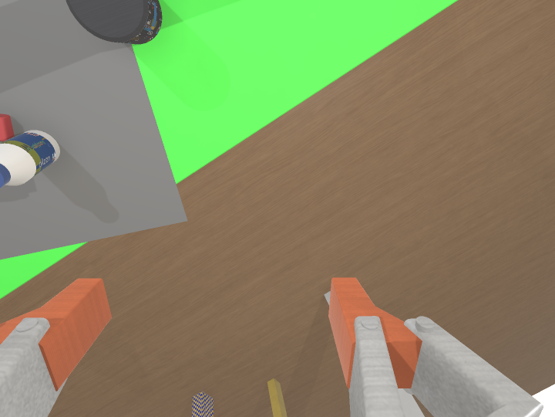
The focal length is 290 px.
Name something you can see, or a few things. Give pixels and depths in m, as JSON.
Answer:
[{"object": "bottle", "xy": [26, 157], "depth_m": 0.356}, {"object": "can", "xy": [119, 18], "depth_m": 0.288}]

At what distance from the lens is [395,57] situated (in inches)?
48.52

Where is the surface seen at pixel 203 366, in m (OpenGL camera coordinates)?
(-0.474, -1.015, -1.885)

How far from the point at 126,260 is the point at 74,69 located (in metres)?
1.204

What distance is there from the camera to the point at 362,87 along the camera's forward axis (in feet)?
4.143

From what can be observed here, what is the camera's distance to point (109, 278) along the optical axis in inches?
56.71

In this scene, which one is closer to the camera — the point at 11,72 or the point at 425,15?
the point at 11,72

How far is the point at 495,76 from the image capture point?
1.368m

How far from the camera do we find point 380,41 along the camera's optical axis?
17.86 inches

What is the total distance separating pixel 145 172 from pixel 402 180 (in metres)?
1.374

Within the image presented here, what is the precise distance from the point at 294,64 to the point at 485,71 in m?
1.358

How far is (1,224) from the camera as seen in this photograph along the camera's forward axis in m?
0.462

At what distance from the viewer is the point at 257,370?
2017 millimetres

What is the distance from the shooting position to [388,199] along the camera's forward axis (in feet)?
5.157

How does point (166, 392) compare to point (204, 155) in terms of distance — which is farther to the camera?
point (166, 392)

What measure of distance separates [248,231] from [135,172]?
1.031 m

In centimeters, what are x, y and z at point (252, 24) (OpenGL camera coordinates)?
(-3.5, 25.6, -40.8)

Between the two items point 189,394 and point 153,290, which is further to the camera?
point 189,394
